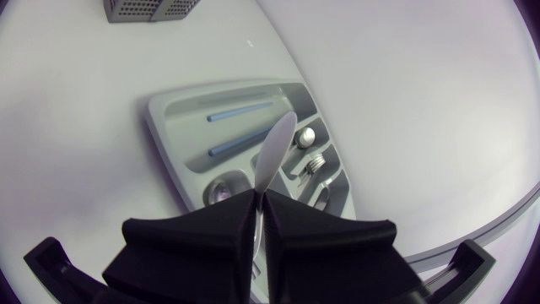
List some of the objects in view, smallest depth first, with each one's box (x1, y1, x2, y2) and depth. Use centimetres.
1. silver spoon: [208, 180, 232, 204]; 18.7 cm
2. gray cutlery tray: [146, 80, 354, 216]; 22.2 cm
3. blue chopstick: [208, 125, 273, 156]; 22.8 cm
4. blue chopstick: [207, 101, 273, 122]; 23.7 cm
5. silver spoon: [294, 127, 316, 149]; 39.4 cm

